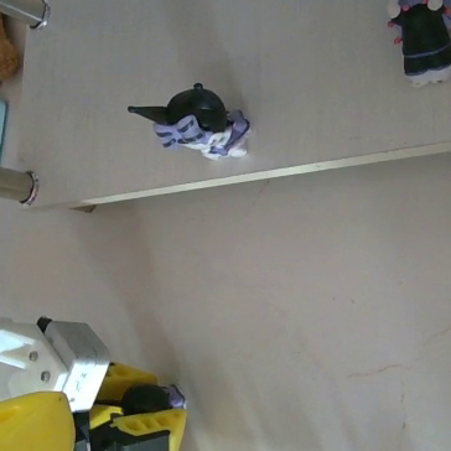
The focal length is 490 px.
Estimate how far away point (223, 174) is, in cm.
30.3
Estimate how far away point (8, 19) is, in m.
0.568
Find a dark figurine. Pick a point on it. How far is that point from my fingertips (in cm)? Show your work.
Where the fingertips would meet: at (264, 416), depth: about 9.4 cm
Dark figurine: at (195, 122), depth: about 25.6 cm
Forward = object depth - fingertip depth = 25.6 - 9.4 = 16.2 cm
Right of the fingertips: about -3.4 cm
Down from the fingertips: about -9.7 cm
Straight-line distance = sqrt(forward^2 + right^2 + down^2) = sqrt(16.2^2 + (-3.4)^2 + (-9.7)^2) = 19.2 cm
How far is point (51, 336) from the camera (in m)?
0.278
